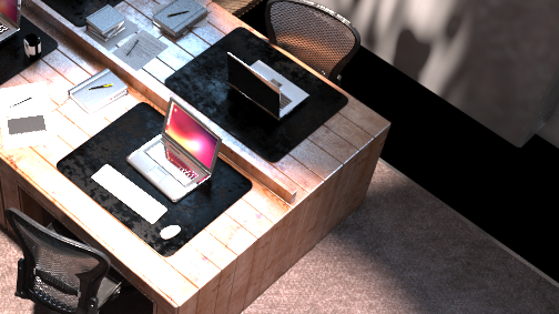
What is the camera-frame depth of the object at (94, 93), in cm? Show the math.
Edge pixels: (76, 103), (120, 79)
True size across the line of sight ≈ 28.2 cm
Apparent size = √((120 − 76)² + (103 − 79)²) = 50 px
Focal length ≈ 980 px
Distance = focal length × true size ÷ apparent size = 980 × 28.2 ÷ 50 = 552.7 cm
